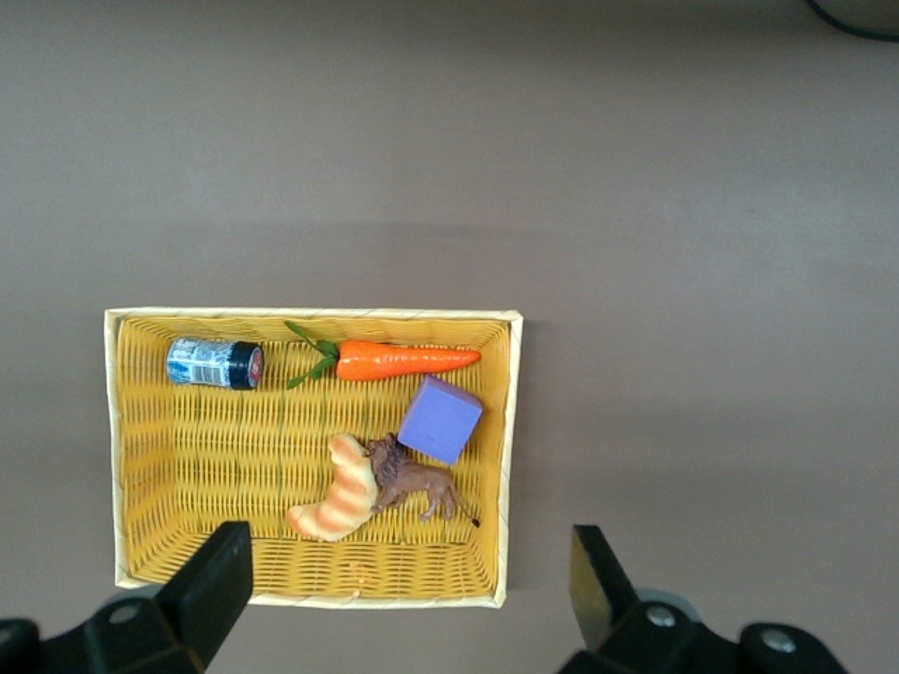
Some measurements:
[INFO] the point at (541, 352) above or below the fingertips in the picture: Above.
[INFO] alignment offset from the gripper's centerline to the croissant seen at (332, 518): 4 inches left; 7 inches down.
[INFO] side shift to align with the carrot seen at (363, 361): 3 inches left.
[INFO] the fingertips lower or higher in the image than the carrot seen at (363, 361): Lower.
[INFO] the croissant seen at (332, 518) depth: 22 inches.
